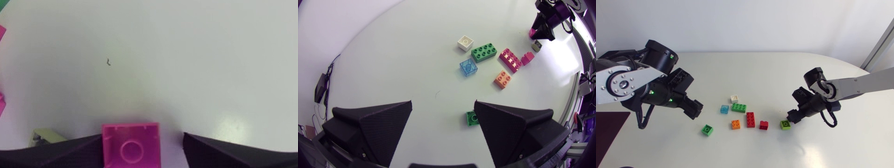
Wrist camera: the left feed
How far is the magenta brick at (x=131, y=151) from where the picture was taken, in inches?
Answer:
It's about 3.7in away.
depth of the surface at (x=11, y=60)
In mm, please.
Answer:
About 125mm from the camera.
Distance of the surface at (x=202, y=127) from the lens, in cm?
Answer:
11.6cm from the camera.
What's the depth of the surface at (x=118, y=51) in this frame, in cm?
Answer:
12.5cm, roughly.
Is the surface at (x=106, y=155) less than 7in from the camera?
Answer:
yep
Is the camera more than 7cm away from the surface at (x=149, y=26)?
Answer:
yep
